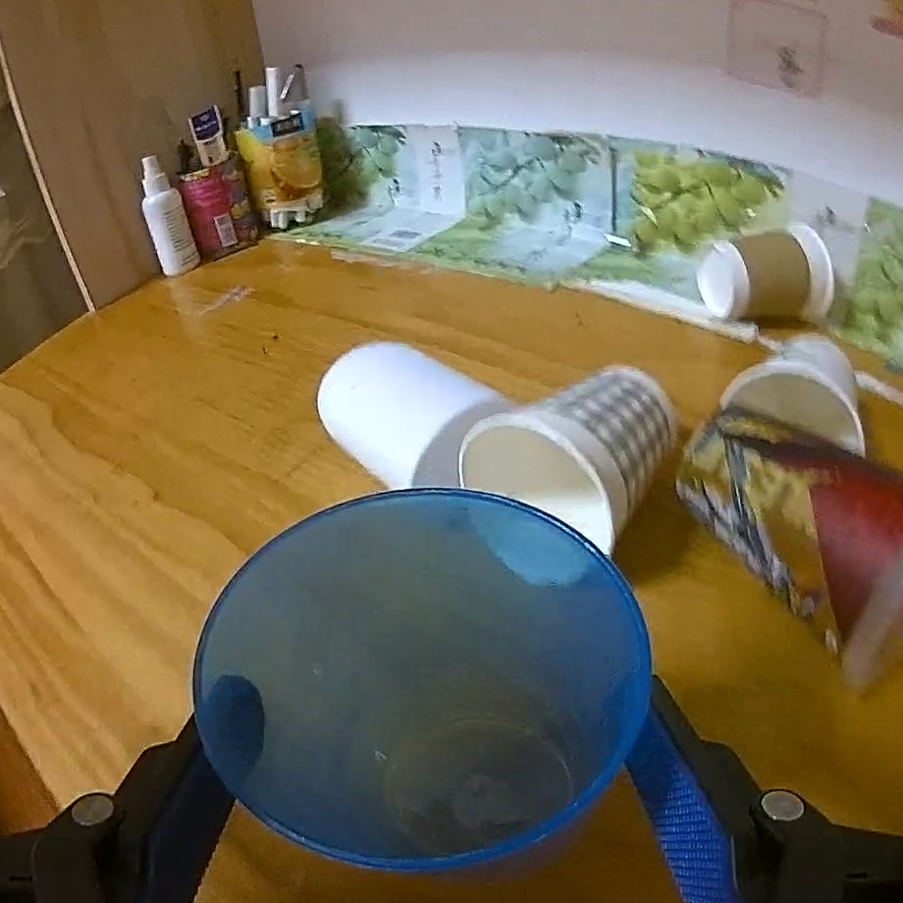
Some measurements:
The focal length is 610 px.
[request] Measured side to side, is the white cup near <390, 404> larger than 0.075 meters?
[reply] no
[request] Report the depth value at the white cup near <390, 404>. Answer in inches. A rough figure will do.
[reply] 10 inches
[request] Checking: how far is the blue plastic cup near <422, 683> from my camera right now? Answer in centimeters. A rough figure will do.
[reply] 14 centimeters
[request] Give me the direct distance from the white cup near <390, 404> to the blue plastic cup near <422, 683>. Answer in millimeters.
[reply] 149 millimeters
